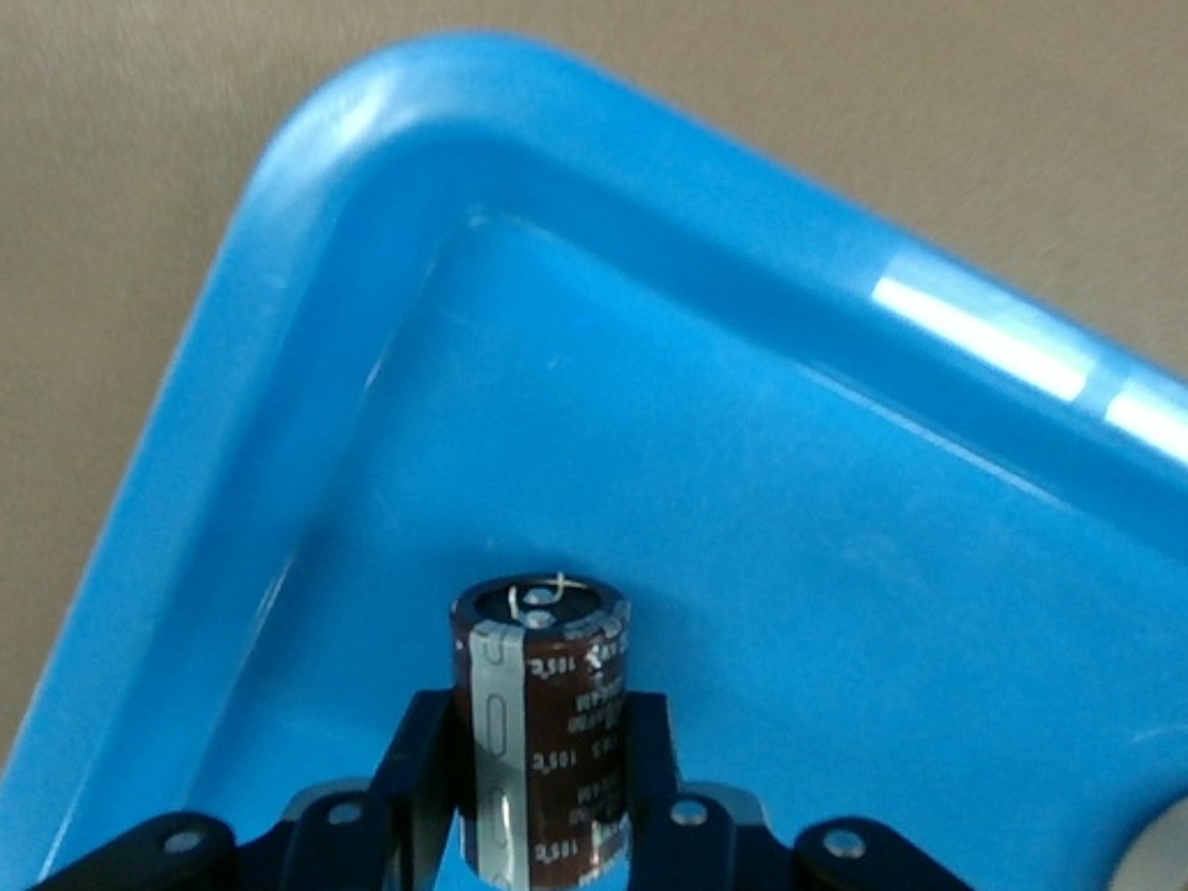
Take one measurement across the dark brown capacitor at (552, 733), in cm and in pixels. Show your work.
Real span ≈ 2.6 cm
Endpoints: (469, 735), (626, 733)
Span in pixels = √((626 - 469)² + (735 - 733)²) = 157 px
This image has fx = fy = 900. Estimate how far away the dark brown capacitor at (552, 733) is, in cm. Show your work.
Distance = focal length × real span / span in pixels = 900 × 2.6 / 157 = 14.9 cm
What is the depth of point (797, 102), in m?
0.157
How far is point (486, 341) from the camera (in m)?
0.163
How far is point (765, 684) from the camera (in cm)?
17.4
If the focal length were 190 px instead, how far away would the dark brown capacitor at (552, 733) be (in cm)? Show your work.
Distance = focal length × real span / span in pixels = 190 × 2.6 / 157 = 3.1 cm
